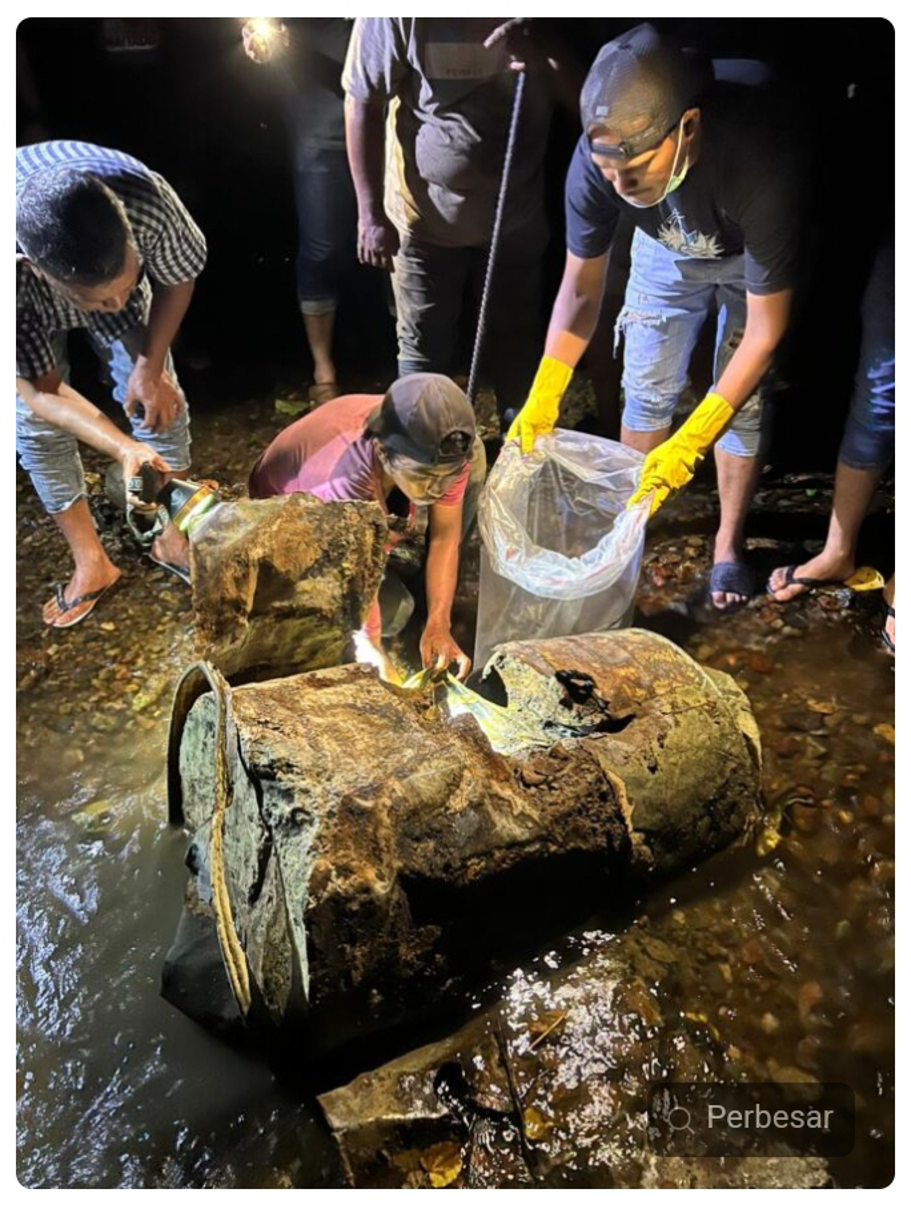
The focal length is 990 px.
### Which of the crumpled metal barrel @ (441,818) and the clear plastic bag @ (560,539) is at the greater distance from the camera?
clear plastic bag

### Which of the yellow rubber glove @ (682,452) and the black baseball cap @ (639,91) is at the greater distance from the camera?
yellow rubber glove

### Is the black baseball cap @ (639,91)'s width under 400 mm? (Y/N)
Y

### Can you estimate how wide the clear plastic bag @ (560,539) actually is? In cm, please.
34.3

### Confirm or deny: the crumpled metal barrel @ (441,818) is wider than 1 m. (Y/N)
N

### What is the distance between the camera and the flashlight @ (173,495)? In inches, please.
71.8

